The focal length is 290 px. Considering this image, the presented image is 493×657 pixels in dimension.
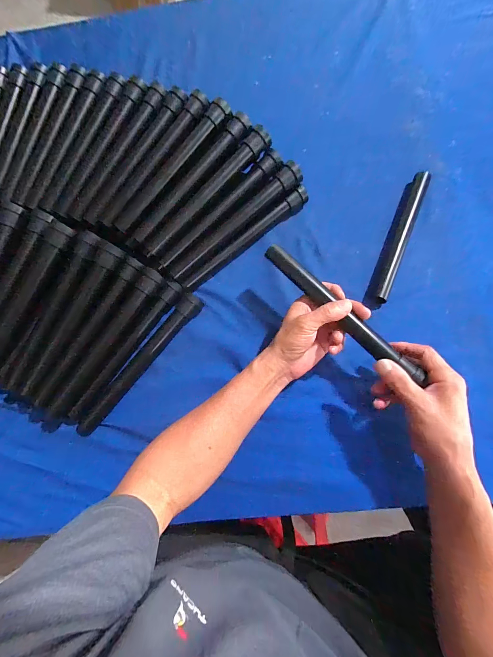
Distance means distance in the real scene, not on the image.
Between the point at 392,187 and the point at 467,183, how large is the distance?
11.2cm

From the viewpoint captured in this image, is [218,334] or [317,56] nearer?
[218,334]

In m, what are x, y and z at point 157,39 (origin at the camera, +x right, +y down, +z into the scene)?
(-0.180, -0.582, 0.583)

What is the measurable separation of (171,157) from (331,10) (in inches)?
18.11

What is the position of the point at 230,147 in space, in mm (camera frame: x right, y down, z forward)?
(-23, -270, 432)

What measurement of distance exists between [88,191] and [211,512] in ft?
1.671

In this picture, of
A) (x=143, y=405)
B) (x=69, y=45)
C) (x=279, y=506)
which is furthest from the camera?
(x=69, y=45)

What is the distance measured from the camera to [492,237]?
1.441 ft

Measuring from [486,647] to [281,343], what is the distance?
351 millimetres

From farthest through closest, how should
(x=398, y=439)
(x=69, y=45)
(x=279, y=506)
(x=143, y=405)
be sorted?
(x=69, y=45), (x=143, y=405), (x=279, y=506), (x=398, y=439)

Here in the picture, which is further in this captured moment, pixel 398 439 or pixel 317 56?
pixel 317 56

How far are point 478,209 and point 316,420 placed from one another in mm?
411

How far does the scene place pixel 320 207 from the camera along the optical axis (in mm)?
477

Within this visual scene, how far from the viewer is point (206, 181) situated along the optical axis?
0.437 meters

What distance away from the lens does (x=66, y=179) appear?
0.461 metres

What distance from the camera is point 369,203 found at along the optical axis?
46.6cm

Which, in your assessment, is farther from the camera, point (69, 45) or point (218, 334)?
point (69, 45)

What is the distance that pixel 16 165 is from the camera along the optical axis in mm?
468

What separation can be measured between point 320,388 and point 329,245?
0.224 metres

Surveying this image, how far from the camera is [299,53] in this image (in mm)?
546

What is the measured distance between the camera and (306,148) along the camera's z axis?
512 mm

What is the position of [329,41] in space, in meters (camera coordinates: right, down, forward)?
(0.157, -0.540, 0.545)

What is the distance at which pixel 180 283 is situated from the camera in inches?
17.28
